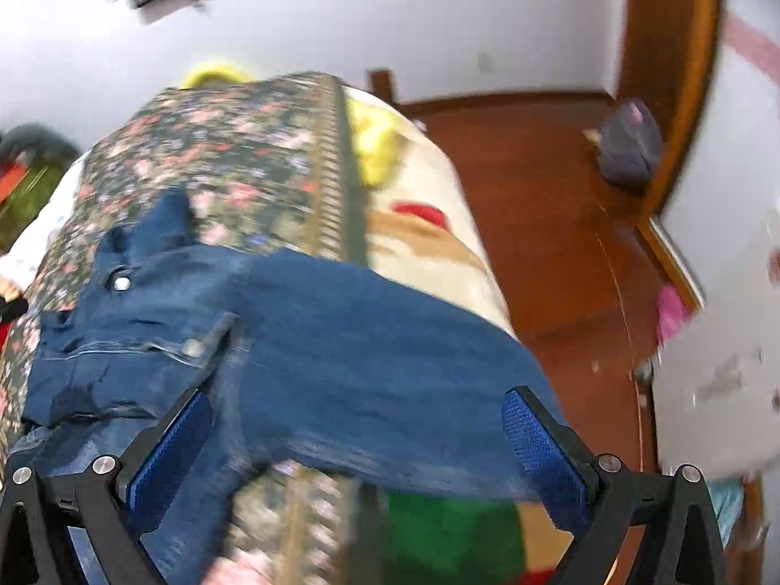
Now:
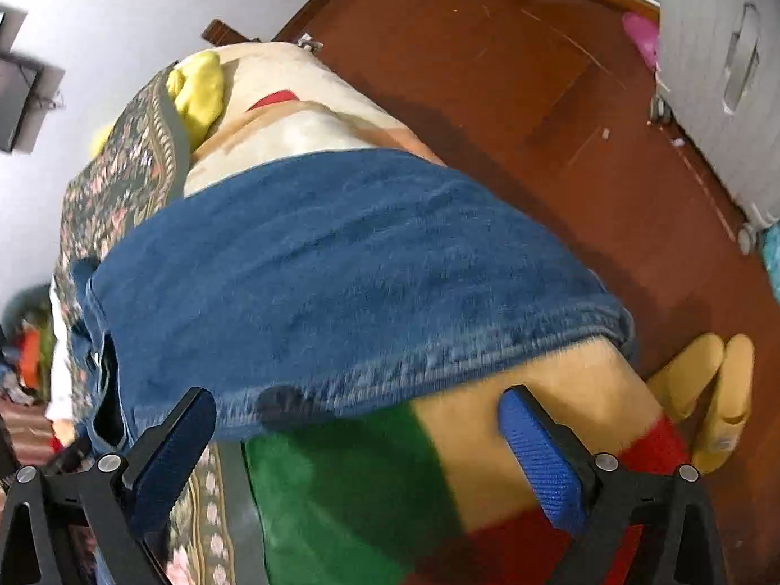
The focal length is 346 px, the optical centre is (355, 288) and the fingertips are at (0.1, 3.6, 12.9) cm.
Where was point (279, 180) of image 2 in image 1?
[476, 333]
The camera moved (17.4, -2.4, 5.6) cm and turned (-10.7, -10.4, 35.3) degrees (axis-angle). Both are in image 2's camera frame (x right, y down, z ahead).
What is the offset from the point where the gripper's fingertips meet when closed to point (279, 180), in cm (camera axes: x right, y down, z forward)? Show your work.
Match in image 1: (476, 333)
Lens distortion: small
With the camera's turn undone = (476, 333) rotated by (10.7, 10.4, -35.3) degrees = (535, 167)
Disparity in x = 535 − 279 = 256 px
Pixels from centre = 535 − 355 = 180 px
Depth = (focal length × move right − pixels from centre × move ahead) ÷ disparity = (346 × 17.4 − 180 × 5.6) ÷ 256 = (6020.4 − 1008) ÷ 256 = 5012.4 ÷ 256 = 19.6 cm
Right of the camera ≈ -4.5 cm
Down from the camera ≈ -6.5 cm
Offset = (right, down, depth) − fingertips = (-4.5, -6.5, 19.6) − (0.1, 3.6, 12.9) = (-4.6, -10.1, 6.7) cm
Would closing now pinch that exact spot? no
